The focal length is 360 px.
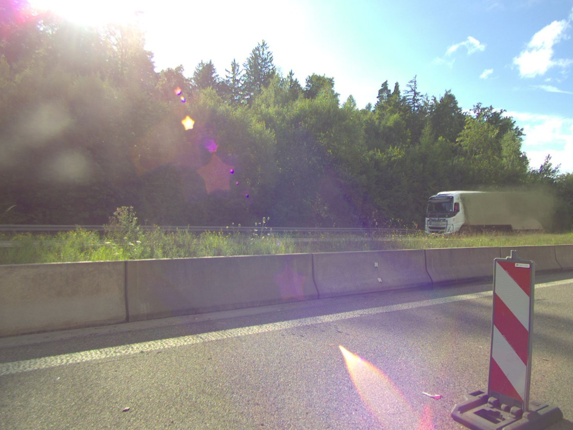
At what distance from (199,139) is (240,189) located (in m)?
5.09

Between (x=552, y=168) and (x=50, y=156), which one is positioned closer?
(x=50, y=156)

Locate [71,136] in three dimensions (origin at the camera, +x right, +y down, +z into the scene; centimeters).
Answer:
(-1375, -480, 2222)

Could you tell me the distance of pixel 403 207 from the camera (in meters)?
42.0

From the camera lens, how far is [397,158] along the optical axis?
44.6 m

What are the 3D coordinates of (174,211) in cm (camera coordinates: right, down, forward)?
(-859, -23, 2708)

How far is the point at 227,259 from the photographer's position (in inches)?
242

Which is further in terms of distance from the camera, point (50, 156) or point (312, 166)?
point (312, 166)

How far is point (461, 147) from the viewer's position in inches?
1967

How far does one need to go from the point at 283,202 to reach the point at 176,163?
12.4 meters

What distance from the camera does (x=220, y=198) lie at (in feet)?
93.2

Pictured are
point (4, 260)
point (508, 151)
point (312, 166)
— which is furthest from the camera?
point (508, 151)

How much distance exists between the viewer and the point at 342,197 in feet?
124

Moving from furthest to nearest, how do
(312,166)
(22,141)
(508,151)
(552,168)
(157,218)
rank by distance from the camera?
(552,168)
(508,151)
(312,166)
(157,218)
(22,141)

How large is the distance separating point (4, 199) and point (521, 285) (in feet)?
85.0

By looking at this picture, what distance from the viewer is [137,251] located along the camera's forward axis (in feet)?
19.4

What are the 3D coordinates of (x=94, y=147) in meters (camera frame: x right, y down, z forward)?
(-12.93, -4.36, 23.41)

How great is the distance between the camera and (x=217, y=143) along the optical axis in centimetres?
2810

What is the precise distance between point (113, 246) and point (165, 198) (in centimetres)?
2267

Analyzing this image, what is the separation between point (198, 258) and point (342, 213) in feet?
107

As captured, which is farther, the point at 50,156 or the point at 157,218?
the point at 157,218

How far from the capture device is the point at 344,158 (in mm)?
33773

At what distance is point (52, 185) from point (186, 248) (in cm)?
2068
